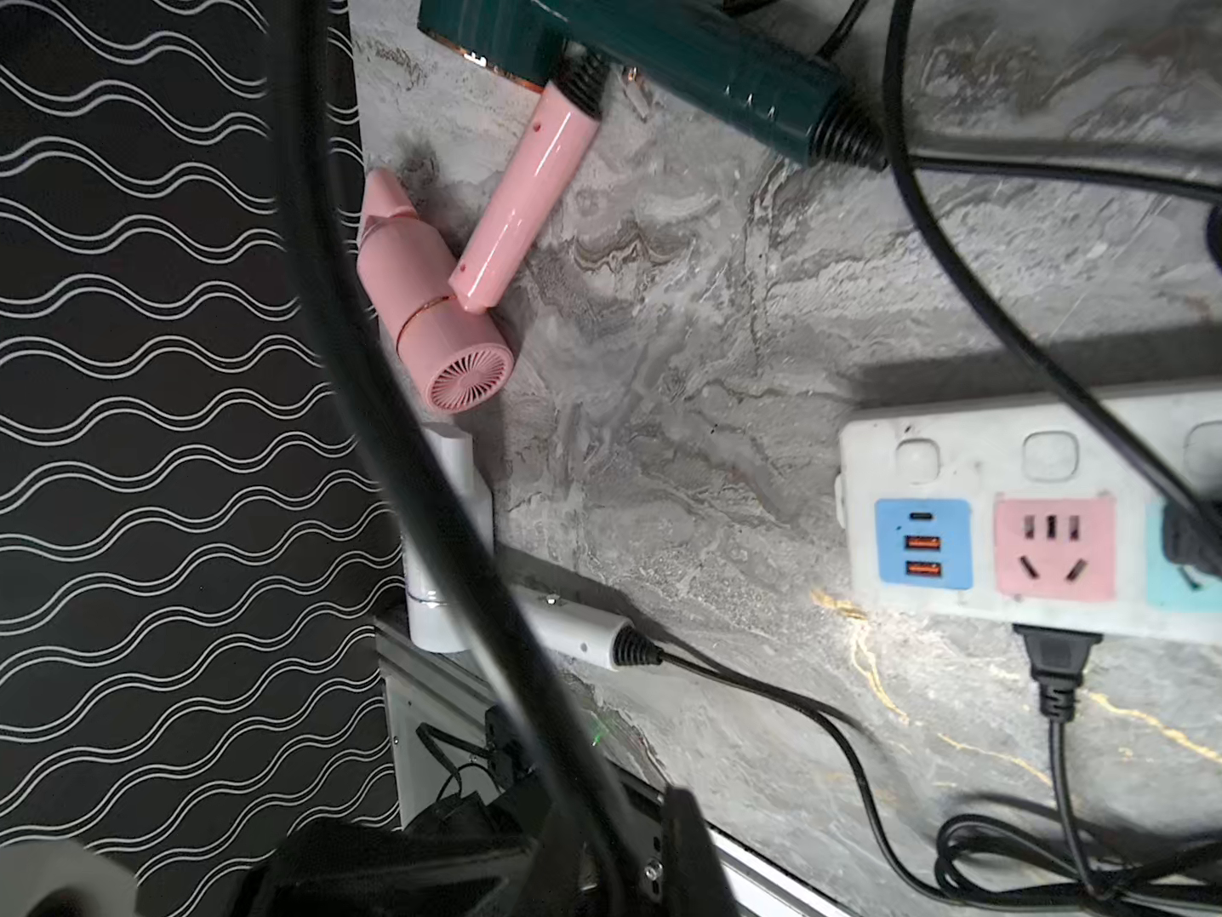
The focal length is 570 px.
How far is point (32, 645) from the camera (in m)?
0.418
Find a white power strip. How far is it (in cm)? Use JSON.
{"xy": [997, 516], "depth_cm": 20.9}
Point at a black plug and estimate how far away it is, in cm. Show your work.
Location: (1059, 650)
Opposite edges: (1047, 718), (1058, 629)
Apparent span = sqrt((1058 - 1047)**2 + (718 - 629)**2) = 90 px
True span ~ 3.6 cm
Distance = focal length * true span / apparent span = 570 * 3.6 / 90 = 22.8 cm
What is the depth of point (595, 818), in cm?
6.7
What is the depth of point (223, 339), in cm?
47.9
